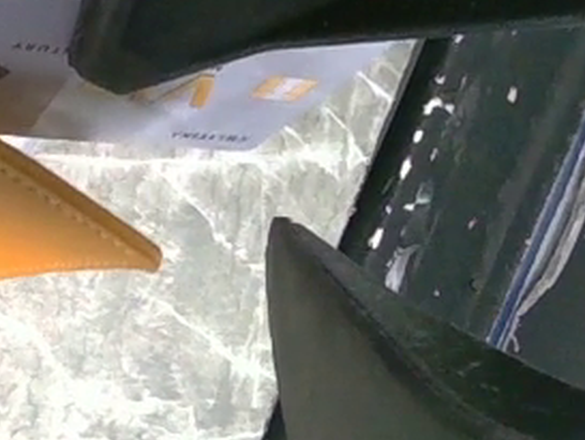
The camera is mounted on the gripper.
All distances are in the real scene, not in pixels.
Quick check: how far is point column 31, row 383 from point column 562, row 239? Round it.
Straight line: 0.18 m.
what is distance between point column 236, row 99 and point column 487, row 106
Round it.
Somewhere around 0.14 m.
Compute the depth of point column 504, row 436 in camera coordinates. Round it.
That's 0.07 m.
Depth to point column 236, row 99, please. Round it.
Looks like 0.17 m.
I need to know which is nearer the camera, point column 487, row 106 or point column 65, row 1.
Point column 65, row 1, by the look of it.
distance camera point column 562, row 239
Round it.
Estimated at 0.32 m.
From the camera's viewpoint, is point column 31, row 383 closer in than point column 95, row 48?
no
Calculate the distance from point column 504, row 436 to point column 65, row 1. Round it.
Somewhere around 0.09 m.
